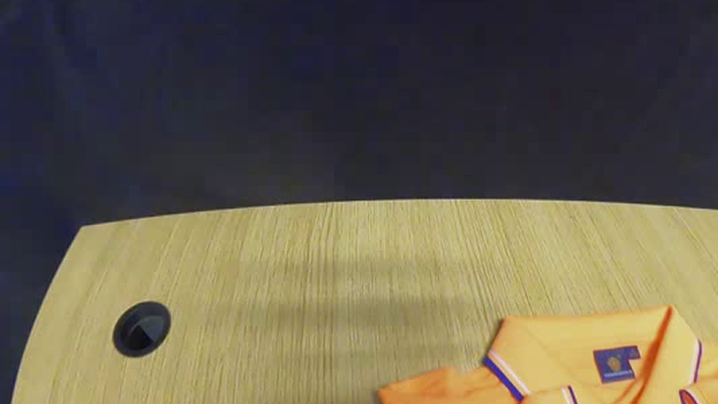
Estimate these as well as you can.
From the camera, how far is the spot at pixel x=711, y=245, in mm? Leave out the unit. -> 332
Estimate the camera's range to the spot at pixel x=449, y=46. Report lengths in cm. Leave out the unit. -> 30.4
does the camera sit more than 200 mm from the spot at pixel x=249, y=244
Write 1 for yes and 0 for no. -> 1
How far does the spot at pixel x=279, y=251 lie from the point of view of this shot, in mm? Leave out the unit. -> 365
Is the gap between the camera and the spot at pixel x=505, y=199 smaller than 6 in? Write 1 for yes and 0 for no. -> 0
